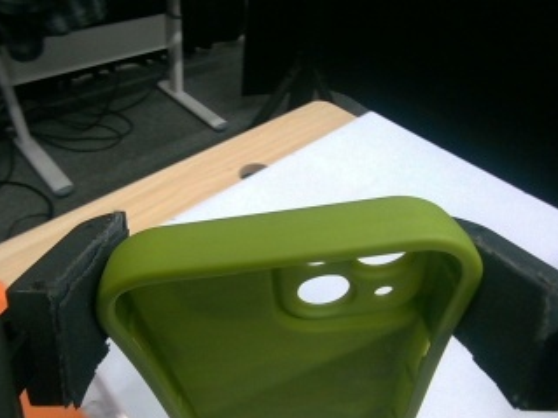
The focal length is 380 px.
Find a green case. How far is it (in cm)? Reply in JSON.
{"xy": [242, 352], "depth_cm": 9.6}
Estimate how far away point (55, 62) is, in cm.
145.3
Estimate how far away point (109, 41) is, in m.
1.538
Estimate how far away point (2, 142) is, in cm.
155.1
